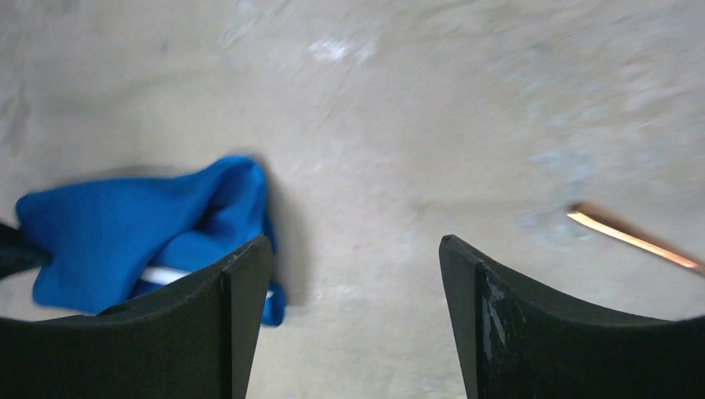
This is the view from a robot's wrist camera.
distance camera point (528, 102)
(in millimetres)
202

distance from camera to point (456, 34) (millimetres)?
210

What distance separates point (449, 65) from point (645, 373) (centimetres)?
19.7

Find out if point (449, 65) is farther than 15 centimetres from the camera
yes

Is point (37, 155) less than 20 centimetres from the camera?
no

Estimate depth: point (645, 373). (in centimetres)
4.8

